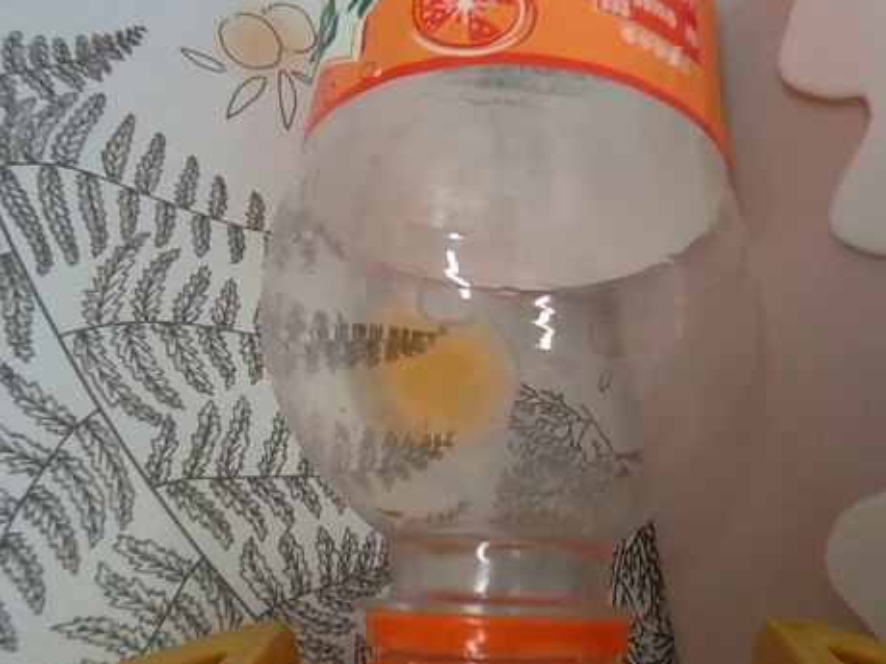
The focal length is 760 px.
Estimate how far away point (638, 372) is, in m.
0.082
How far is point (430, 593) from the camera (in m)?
0.079
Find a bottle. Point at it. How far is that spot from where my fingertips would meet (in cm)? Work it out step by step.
Where the fingertips would meet: pixel (526, 659), depth ~ 9.4 cm
Bottle: pixel (509, 183), depth ~ 7.9 cm
Forward = object depth - fingertip depth = 7.9 - 9.4 = -1.5 cm
Right of the fingertips ~ -0.2 cm
Down from the fingertips ~ -5.5 cm
Total distance = sqrt(forward**2 + right**2 + down**2) = sqrt((-1.5)**2 + (-0.2)**2 + (-5.5)**2) = 5.7 cm
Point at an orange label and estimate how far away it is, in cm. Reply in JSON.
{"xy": [607, 0], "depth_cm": 8.3}
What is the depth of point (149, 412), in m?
0.106
